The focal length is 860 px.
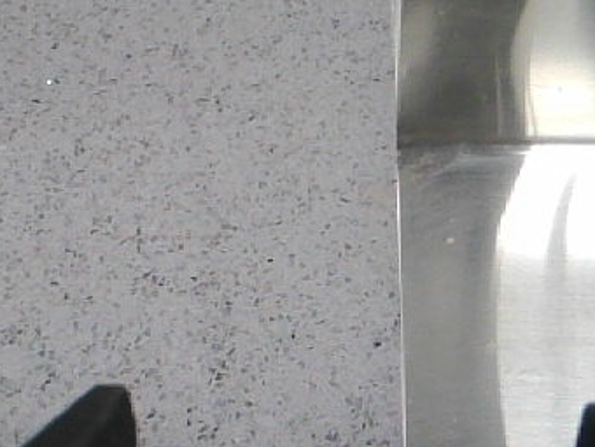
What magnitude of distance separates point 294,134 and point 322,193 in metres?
0.029

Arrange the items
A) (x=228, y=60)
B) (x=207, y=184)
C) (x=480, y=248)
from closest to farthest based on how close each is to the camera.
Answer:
1. (x=207, y=184)
2. (x=228, y=60)
3. (x=480, y=248)

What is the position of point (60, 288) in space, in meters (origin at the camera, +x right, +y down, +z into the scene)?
(-0.083, 0.023, 0.303)

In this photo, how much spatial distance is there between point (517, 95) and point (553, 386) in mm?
178

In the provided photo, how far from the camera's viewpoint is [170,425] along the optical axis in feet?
0.917

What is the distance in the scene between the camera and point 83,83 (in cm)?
34.5

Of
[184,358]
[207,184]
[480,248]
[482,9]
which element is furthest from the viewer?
[480,248]

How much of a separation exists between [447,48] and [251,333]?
26.5 cm

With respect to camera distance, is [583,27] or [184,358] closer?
[184,358]

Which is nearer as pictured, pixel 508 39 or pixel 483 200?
pixel 508 39

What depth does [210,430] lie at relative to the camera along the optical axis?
27.8 centimetres

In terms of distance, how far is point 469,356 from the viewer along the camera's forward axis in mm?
499

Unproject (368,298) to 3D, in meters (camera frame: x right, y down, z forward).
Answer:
(0.024, 0.026, 0.298)

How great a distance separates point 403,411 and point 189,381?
0.070 metres

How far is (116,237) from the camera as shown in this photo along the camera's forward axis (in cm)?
31.2

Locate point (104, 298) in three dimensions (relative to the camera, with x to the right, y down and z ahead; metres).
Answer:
(-0.067, 0.026, 0.301)

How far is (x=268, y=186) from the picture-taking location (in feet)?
1.052

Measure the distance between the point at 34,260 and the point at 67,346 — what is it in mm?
36

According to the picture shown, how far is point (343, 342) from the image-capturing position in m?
0.291

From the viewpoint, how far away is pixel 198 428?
279 mm

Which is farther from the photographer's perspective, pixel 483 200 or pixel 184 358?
pixel 483 200

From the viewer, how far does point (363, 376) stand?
285mm

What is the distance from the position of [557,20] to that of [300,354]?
27.2cm
